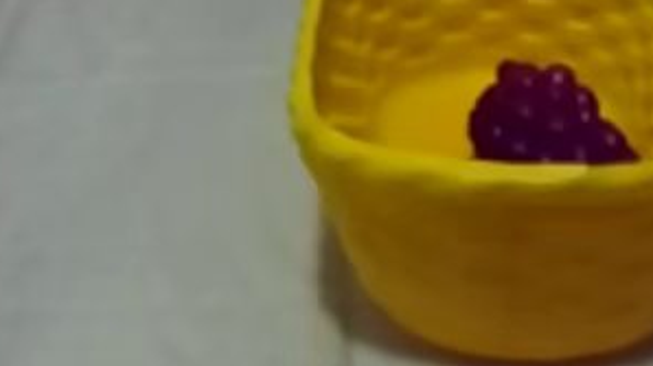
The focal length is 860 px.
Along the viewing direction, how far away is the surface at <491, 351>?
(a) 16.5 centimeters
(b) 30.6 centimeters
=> (b) 30.6 centimeters
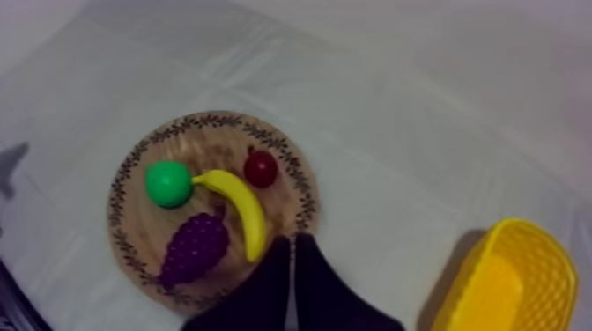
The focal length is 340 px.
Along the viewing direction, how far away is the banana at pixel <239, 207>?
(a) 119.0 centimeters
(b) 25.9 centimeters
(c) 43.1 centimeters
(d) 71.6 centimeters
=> (c) 43.1 centimeters
